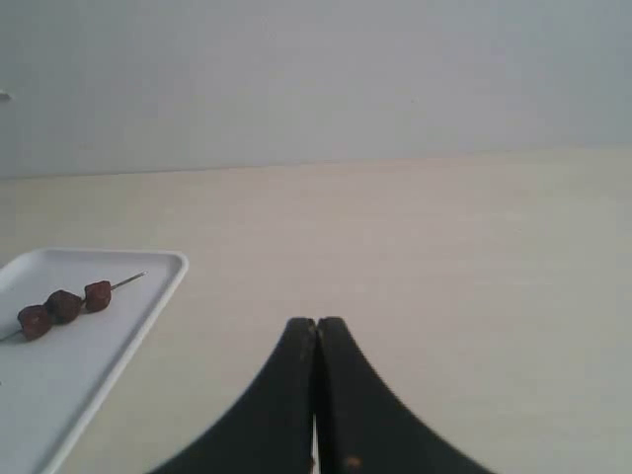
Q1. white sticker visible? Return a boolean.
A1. false

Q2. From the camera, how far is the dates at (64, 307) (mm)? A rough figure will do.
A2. ~411 millimeters

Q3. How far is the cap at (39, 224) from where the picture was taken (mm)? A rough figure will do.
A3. cap not found

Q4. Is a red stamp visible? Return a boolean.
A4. false

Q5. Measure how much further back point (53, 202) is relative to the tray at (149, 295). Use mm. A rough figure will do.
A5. ~182 millimeters

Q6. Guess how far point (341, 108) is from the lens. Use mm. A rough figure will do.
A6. ~624 millimeters

